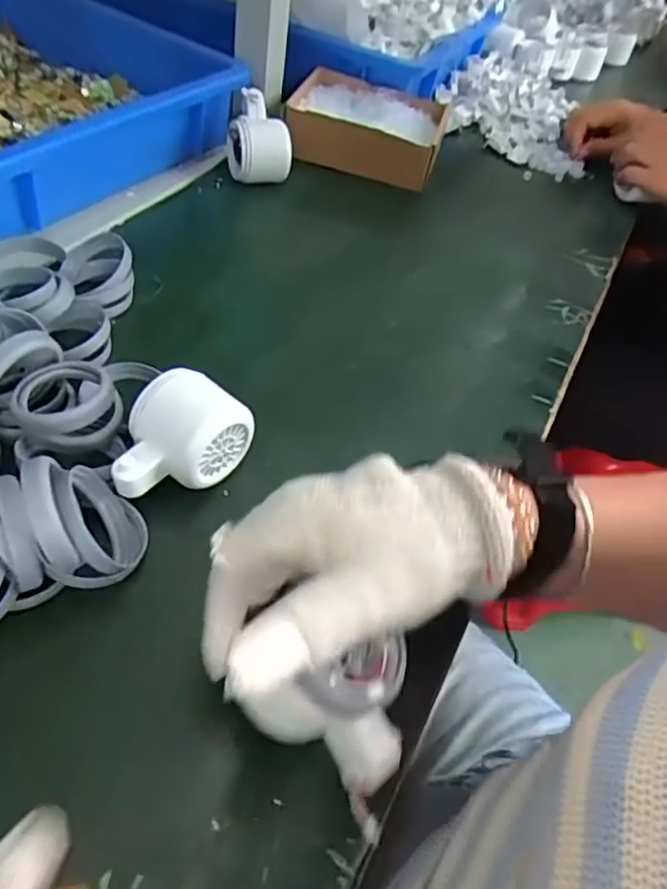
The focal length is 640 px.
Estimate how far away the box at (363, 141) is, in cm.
73.9
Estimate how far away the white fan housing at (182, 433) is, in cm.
37.6
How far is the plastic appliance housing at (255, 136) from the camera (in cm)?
65.0
